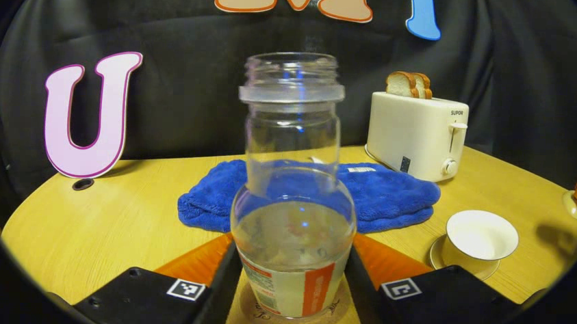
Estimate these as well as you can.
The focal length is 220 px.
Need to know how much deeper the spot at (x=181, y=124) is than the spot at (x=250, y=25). Relative to the camera, the spot at (x=181, y=124) is deeper than the spot at (x=250, y=25) by 7.3 centimeters.
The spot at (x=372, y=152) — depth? Seen from the camera, the spot at (x=372, y=152) lies at a depth of 45.1 centimeters.
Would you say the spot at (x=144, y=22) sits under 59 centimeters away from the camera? yes
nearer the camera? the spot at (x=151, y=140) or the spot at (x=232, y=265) In the depth comparison of the spot at (x=151, y=140) and the spot at (x=232, y=265), the closer one is the spot at (x=232, y=265).
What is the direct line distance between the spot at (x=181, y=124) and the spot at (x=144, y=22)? The 3D distance between the spot at (x=181, y=124) and the spot at (x=144, y=22) comes to 26.4 centimeters.
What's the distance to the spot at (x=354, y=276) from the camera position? The camera is separated from the spot at (x=354, y=276) by 10.1 centimeters.
